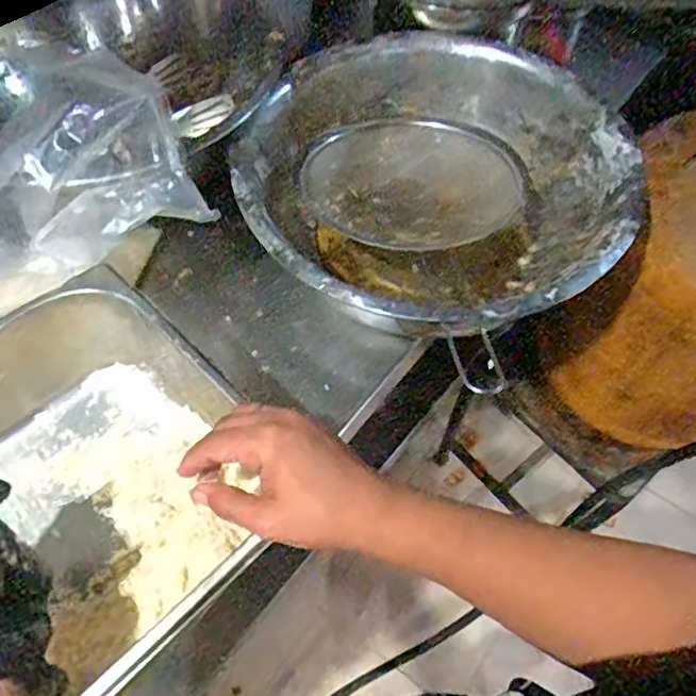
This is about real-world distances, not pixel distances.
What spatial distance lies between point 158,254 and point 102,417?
169 millimetres

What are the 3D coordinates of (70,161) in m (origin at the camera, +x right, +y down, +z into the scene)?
(-0.207, -0.140, 0.468)

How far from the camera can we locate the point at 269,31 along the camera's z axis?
0.634m

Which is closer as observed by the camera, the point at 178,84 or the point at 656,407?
the point at 178,84

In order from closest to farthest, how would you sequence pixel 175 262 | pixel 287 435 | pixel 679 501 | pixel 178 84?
pixel 287 435 → pixel 175 262 → pixel 178 84 → pixel 679 501

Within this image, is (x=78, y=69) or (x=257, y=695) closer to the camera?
(x=78, y=69)

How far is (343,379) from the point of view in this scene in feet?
1.887

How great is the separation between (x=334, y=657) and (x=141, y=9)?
103.9 centimetres

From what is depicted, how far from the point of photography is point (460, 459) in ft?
4.155

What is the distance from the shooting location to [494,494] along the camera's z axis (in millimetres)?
1232

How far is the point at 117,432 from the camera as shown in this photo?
518mm

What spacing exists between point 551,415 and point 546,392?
42mm

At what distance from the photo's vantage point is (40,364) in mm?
507

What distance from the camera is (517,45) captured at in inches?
26.81

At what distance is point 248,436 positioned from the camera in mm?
366

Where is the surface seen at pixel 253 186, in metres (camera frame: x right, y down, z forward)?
(-0.080, -0.137, 0.531)

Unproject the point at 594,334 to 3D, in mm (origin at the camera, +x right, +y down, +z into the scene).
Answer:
(287, -16, 729)

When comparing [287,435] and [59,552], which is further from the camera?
[59,552]

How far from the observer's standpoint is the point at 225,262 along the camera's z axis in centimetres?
58.2

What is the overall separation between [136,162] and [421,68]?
33.6 cm

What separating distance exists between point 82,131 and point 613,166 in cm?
44.0

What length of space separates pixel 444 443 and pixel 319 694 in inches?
20.26

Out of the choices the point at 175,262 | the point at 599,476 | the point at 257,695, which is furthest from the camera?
the point at 257,695
